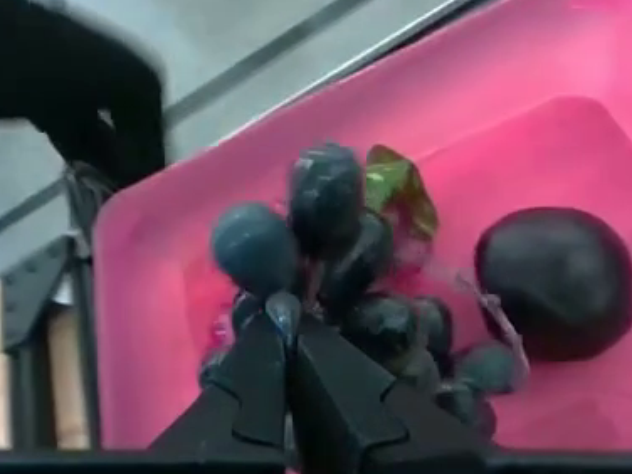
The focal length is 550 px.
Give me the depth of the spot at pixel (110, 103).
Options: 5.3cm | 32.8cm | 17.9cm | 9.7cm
32.8cm
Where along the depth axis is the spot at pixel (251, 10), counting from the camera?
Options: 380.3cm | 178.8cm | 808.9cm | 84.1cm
178.8cm
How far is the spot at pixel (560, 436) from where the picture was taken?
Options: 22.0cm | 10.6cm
22.0cm
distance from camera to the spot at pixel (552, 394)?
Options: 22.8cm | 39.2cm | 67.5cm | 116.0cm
22.8cm
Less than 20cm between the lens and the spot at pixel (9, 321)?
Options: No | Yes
No
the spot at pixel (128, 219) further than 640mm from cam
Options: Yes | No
No
